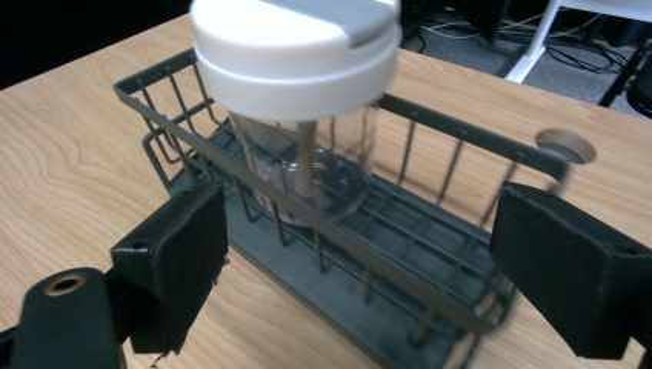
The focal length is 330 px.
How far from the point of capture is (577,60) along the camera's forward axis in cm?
161.5

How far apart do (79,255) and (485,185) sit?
31.6 cm

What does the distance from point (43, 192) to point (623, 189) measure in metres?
0.48

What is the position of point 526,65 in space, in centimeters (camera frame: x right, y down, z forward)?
(96.2, -57.2, 157.6)

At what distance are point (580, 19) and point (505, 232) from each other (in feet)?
7.41

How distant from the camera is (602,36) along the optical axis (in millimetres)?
1726

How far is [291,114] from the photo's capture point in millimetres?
144

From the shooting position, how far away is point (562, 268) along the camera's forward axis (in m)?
0.07

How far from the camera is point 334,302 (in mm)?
196

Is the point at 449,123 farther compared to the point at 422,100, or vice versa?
the point at 422,100

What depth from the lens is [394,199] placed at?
0.22m

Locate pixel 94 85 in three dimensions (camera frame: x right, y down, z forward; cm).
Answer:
(-27.4, -11.9, 39.5)

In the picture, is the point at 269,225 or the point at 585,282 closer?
the point at 585,282

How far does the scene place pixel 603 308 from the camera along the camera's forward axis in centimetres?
6.3

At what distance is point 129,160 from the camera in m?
0.30

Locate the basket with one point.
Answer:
(429,306)

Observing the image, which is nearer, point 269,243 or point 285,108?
point 285,108

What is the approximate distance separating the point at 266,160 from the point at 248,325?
0.10m
